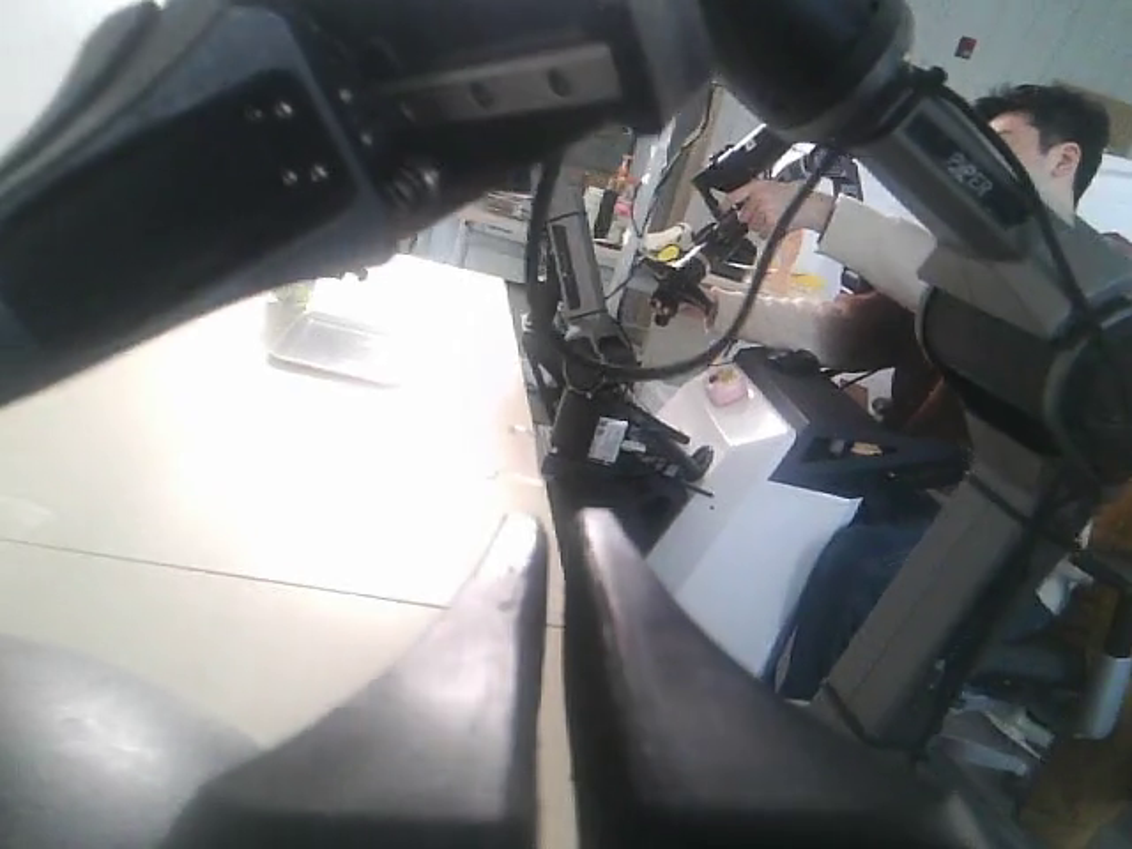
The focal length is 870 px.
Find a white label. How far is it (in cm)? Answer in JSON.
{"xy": [611, 432], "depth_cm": 93.8}
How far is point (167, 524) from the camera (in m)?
0.703
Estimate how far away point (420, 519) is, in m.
0.787
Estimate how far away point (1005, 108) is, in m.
1.007
